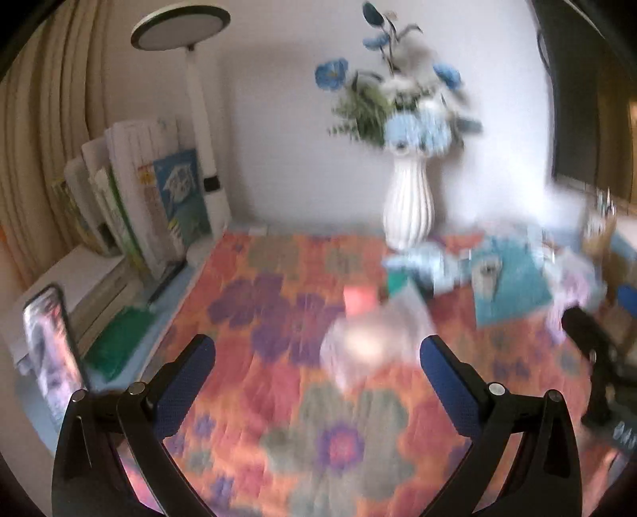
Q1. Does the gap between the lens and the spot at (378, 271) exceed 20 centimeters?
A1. Yes.

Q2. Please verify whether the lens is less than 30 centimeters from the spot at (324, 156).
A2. No.

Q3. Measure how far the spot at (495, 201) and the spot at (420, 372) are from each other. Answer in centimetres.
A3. 47.4 centimeters.

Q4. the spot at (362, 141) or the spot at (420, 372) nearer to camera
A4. The spot at (420, 372).

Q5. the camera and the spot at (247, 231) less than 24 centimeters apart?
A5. No.

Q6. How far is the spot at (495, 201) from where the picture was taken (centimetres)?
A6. 45.1 centimeters.

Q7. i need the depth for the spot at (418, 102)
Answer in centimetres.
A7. 28.9 centimeters.

